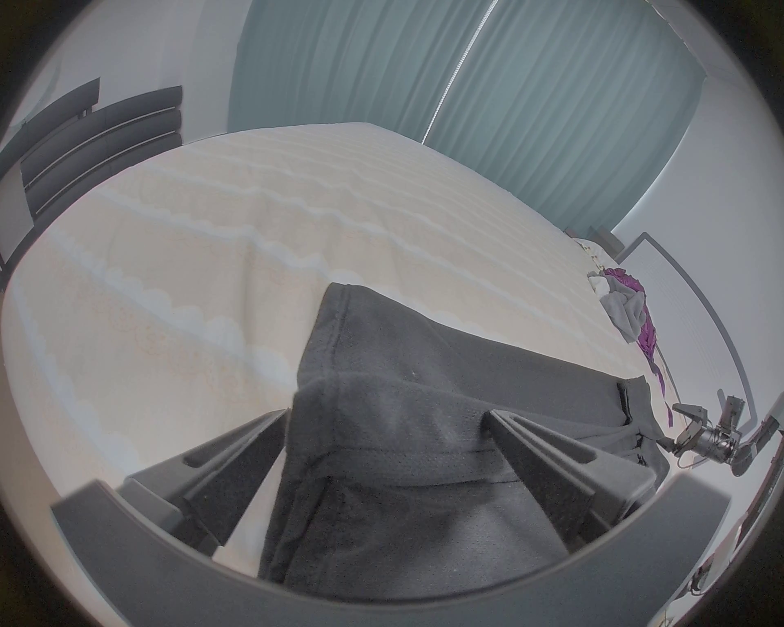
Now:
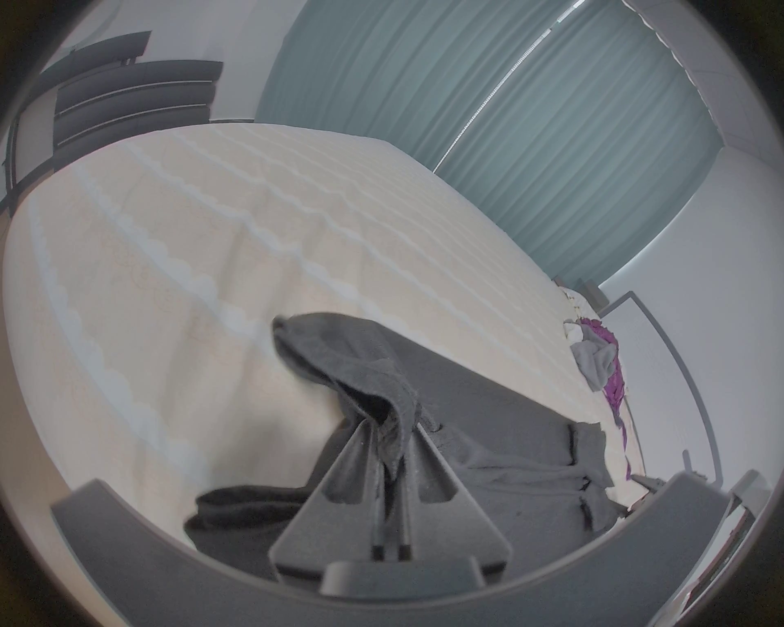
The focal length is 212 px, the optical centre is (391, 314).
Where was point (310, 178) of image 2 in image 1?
[307, 175]
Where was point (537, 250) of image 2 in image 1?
[544, 204]
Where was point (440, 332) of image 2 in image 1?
[490, 317]
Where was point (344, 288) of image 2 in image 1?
[384, 293]
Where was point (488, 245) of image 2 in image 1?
[501, 210]
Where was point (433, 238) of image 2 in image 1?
[450, 213]
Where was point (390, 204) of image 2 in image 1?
[397, 185]
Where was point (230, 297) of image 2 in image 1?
[260, 338]
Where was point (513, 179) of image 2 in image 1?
[505, 136]
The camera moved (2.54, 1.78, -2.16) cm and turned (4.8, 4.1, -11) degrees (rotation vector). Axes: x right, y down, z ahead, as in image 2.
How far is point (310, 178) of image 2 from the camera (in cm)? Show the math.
Same point in image 1: (307, 175)
Lens distortion: too large to triangulate
Depth: about 26.7 cm
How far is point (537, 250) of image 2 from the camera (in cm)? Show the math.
Same point in image 1: (544, 204)
Lens distortion: too large to triangulate
Depth: about 143.8 cm
